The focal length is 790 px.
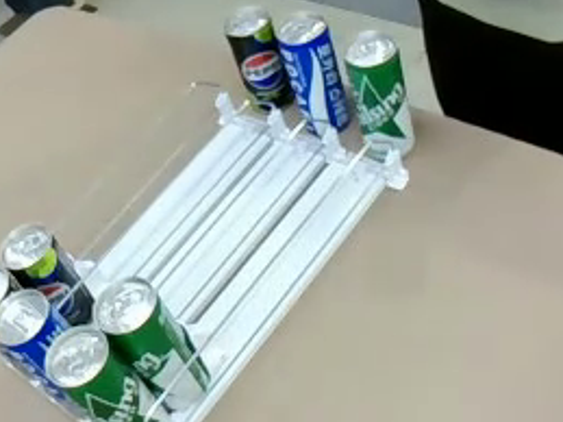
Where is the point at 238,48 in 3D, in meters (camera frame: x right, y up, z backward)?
(-0.046, 0.173, -0.826)

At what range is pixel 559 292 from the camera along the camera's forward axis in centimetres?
65.1

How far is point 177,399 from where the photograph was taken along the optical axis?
2.098 ft

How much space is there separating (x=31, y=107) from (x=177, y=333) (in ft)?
1.780

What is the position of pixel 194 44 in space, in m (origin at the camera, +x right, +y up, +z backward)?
(-0.113, 0.219, -1.015)

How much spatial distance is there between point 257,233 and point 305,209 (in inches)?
2.08

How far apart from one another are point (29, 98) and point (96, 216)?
0.283 metres

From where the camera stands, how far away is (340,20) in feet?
8.034

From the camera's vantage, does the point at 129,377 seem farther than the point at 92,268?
No

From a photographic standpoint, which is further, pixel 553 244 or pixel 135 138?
pixel 135 138

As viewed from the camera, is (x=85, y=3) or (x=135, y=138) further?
(x=85, y=3)

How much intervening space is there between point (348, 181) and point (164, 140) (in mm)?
240

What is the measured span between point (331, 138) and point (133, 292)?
30.2 cm

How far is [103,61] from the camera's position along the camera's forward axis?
1044mm

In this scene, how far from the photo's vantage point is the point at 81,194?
2.897 ft

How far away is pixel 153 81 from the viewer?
0.987 metres

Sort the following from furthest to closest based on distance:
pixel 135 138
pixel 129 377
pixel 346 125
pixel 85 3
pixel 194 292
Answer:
pixel 85 3
pixel 135 138
pixel 346 125
pixel 194 292
pixel 129 377

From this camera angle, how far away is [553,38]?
90.7 centimetres

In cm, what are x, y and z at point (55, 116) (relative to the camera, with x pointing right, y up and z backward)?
(-29.5, 12.6, -99.8)

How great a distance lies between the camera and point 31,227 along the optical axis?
68.4 centimetres

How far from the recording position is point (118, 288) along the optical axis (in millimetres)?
589

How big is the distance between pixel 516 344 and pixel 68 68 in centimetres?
72.5

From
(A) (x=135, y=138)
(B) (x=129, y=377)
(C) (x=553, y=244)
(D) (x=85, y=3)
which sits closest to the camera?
(B) (x=129, y=377)
